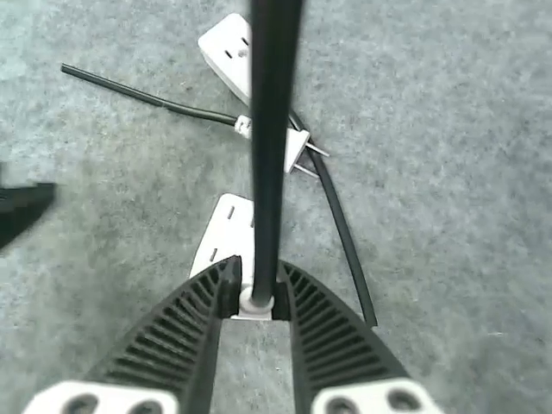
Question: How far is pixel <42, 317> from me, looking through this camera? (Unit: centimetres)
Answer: Around 21.3 cm.

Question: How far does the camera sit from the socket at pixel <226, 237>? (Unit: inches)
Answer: Around 8.0 in.

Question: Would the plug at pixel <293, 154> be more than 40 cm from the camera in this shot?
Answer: No.

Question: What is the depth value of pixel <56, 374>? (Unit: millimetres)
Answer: Around 201 mm.

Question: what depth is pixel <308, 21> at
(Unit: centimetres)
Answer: Around 24.6 cm.

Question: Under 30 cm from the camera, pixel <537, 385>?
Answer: Yes.

